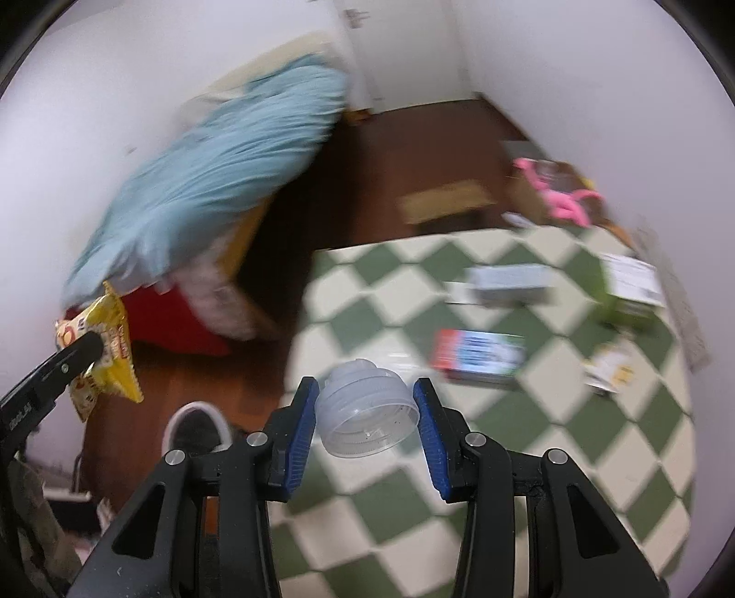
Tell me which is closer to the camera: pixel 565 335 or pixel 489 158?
pixel 565 335

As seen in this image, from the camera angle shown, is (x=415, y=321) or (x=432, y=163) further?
(x=432, y=163)

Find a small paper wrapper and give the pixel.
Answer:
(609, 368)

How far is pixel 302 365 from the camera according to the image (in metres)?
0.364

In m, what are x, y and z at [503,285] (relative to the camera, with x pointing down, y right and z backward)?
(-0.030, 0.160, -0.300)

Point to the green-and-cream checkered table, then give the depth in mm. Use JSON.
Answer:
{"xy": [536, 406], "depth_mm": 248}

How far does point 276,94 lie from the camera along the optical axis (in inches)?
54.58

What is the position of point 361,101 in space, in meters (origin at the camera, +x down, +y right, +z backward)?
(-1.744, -0.032, -1.887)

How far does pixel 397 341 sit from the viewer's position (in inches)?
13.50

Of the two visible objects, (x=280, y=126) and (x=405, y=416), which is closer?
(x=405, y=416)

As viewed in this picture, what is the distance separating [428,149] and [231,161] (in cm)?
113.8

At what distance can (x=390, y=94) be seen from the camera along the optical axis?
181.1 centimetres

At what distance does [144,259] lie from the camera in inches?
18.69

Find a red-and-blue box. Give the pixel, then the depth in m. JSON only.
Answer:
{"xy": [478, 354], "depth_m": 0.270}

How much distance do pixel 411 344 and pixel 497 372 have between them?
113mm

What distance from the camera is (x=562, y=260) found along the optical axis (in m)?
0.325

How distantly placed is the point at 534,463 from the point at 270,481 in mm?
76

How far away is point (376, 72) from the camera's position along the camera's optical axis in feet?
5.405

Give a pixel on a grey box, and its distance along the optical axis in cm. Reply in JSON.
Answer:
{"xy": [510, 283], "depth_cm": 29.9}

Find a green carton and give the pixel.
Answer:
[632,290]

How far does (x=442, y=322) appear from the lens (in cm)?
33.8

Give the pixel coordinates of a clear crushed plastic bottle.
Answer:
(364, 421)

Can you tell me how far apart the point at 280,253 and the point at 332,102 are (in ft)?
2.823
